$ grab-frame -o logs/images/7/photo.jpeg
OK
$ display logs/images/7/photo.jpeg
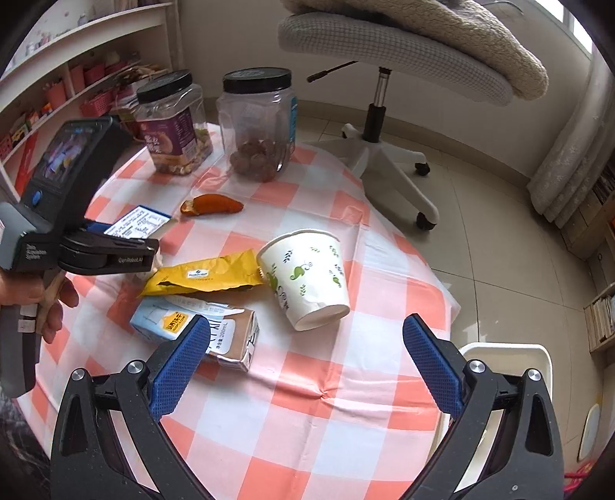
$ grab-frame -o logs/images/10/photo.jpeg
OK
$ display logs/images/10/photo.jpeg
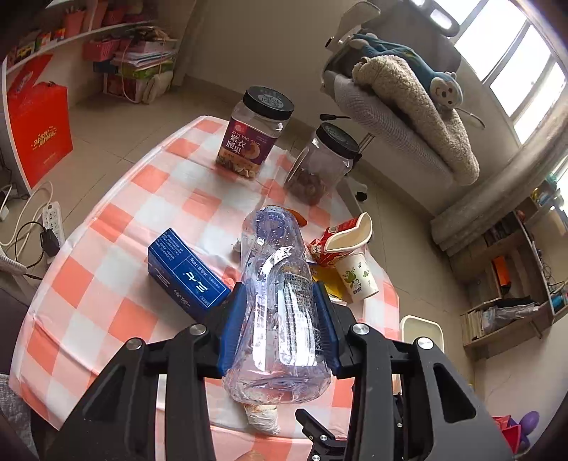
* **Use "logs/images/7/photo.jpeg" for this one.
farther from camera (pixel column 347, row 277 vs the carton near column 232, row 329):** pixel column 347, row 277
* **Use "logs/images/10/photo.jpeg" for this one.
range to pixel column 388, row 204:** 127.7 centimeters
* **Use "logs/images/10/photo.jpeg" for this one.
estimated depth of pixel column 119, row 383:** 4.6 centimeters
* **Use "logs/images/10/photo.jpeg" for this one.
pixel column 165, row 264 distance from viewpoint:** 22.3 centimeters
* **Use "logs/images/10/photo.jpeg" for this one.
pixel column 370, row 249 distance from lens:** 93.4 centimeters
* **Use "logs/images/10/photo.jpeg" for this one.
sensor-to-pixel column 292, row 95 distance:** 105.1 centimeters
